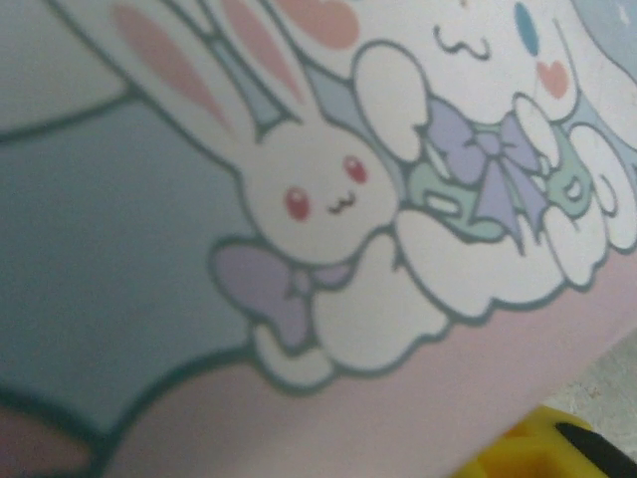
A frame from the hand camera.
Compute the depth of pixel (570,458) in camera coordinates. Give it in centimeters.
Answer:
around 5.6 cm
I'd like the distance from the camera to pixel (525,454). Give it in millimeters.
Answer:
around 58 mm
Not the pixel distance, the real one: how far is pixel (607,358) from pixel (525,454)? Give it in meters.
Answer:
around 0.197 m
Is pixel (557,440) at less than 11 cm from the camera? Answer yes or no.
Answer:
yes
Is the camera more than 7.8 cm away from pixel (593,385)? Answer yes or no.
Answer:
yes
